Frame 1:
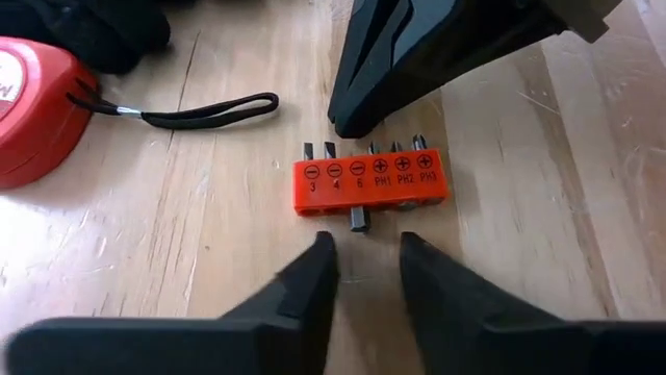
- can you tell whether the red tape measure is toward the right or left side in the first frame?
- Left
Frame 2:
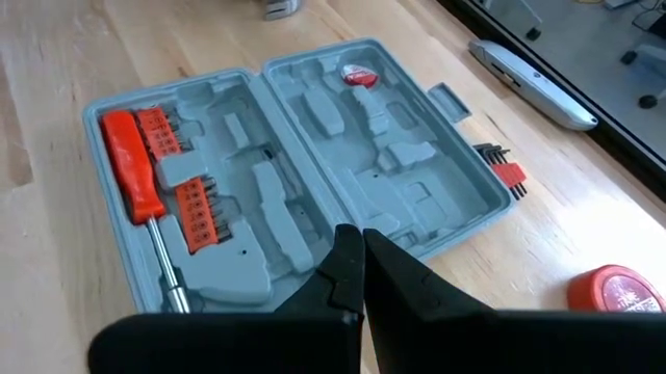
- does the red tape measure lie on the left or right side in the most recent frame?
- Right
